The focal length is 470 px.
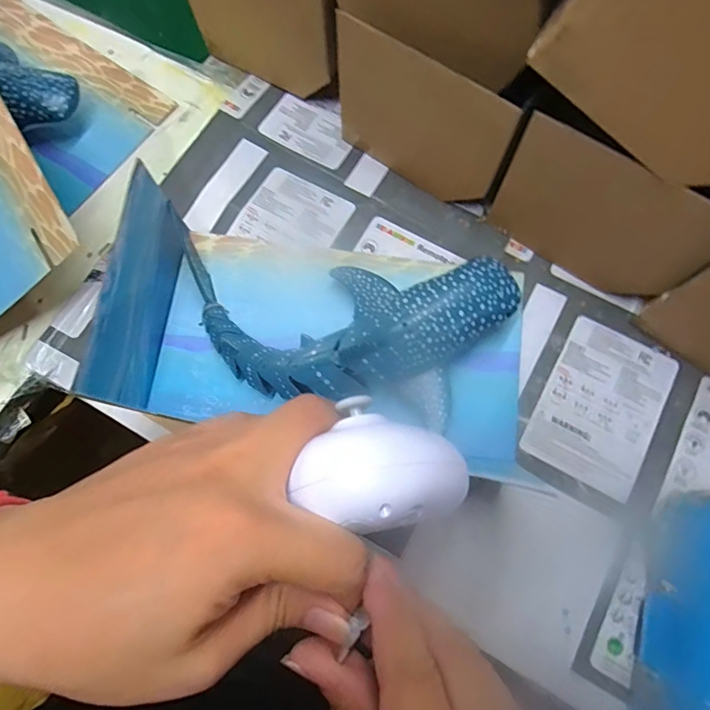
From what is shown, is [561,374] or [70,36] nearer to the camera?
[561,374]

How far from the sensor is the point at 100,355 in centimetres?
29.1

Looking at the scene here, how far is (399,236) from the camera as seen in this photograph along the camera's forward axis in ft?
1.42

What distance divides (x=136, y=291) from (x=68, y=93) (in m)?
0.25

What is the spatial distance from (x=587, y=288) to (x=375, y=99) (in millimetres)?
248

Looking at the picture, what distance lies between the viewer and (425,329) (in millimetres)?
311

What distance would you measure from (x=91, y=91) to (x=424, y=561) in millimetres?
541

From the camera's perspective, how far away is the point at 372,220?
1.435 feet

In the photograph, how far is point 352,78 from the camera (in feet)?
1.30

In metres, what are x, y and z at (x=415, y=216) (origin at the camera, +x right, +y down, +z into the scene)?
(0.057, -0.130, 0.442)

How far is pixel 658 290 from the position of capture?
0.37 metres

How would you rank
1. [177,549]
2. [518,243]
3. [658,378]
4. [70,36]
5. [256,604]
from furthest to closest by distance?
[70,36]
[518,243]
[658,378]
[256,604]
[177,549]

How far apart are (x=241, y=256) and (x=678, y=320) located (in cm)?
36.0

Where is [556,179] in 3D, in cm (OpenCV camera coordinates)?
(16.0, -13.9, 37.5)

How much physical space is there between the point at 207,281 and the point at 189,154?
0.16 m

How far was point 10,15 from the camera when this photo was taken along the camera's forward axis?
504 millimetres

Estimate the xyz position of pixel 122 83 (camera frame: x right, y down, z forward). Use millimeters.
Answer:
(-235, -274, 477)

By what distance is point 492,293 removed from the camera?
320mm

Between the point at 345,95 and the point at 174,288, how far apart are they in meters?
0.22

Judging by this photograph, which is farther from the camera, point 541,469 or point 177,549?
point 541,469

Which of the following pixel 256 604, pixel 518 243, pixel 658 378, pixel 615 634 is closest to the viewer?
pixel 256 604

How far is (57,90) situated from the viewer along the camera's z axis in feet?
1.40
